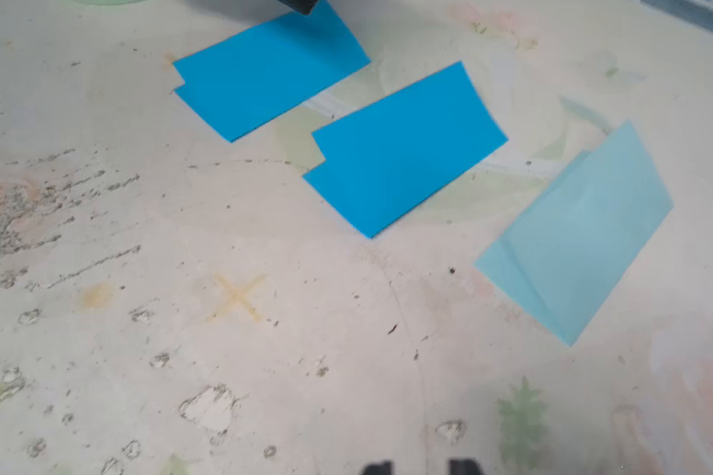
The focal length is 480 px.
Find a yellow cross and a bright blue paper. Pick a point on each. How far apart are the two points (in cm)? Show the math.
Yellow cross: pixel (238, 293), depth ≈ 23.1 cm
Bright blue paper: pixel (252, 77), depth ≈ 31.8 cm
Gap in the image plane ≈ 12.1 cm
Depth gap = 31.8 − 23.1 = 8.7 cm
Straight-line distance = √(gap in the image plane² + depth gap²) = √(12.1² + 8.7²) = 14.9 cm
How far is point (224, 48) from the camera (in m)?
0.32
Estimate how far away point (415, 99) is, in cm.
28.8
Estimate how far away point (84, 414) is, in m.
0.19
